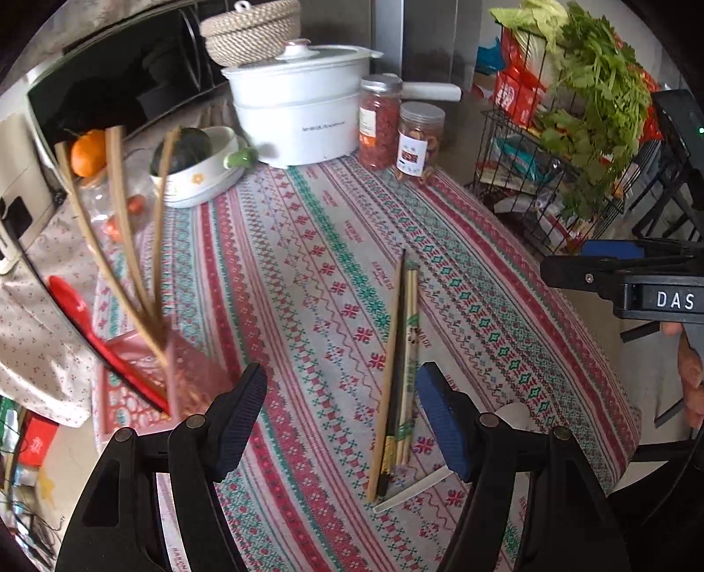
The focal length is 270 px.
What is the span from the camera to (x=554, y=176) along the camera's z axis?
33.7cm

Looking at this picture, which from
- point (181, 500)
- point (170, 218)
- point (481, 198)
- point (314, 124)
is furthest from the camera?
point (481, 198)

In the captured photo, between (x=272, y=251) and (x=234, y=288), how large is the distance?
0.065 meters

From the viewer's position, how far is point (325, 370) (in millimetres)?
236

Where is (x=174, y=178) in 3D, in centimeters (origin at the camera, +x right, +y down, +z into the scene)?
(-24.1, -16.8, 30.1)

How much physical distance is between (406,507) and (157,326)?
0.746 feet

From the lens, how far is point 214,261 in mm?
307

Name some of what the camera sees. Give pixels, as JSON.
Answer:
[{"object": "red spoon", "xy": [94, 337]}]

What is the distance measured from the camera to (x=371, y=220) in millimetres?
333

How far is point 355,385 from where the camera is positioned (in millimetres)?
228

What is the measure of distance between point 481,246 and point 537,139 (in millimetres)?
255

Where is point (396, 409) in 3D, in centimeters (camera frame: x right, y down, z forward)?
(4.4, 9.5, 21.1)

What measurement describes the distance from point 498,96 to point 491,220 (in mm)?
271

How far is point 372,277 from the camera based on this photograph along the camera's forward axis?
0.288 meters

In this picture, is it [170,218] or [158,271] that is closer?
[158,271]

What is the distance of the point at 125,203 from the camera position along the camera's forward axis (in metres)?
0.096

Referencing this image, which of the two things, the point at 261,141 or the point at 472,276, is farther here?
the point at 261,141

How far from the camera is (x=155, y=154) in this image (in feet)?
0.990
